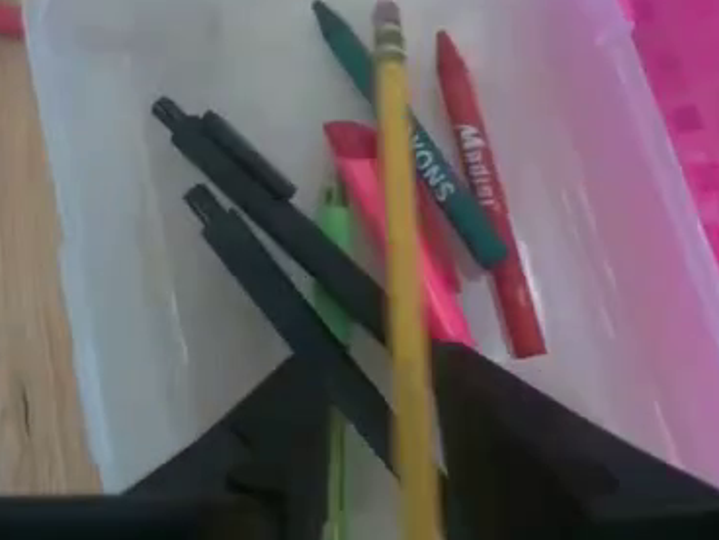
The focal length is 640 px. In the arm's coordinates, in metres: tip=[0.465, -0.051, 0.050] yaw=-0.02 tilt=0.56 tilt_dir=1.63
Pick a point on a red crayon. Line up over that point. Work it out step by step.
Red crayon: at (514, 302)
Where the gripper would land: (378, 372)
Gap right in the image ≈ 0.035 m
Gap up in the image ≈ 0.018 m
Image right, in the arm's axes = (cos(yaw), sin(yaw)) = (cos(-0.02), sin(-0.02)) = (1.000, -0.020)
Image up, in the arm's axes = (-sin(yaw), cos(yaw)) = (0.020, 1.000)
Move = gap right × image right + gap up × image up = 0.035 × (1.000, -0.020) + 0.018 × (0.020, 1.000) = (0.035, 0.017) m
Goal = tip + move = (0.465, -0.051) + (0.035, 0.017) = (0.500, -0.034) m
Length of the move = √(0.035² + 0.017²) = 0.039 m
Already lined up (within 0.02 m)? 0.039 ≥ 0.02, so no
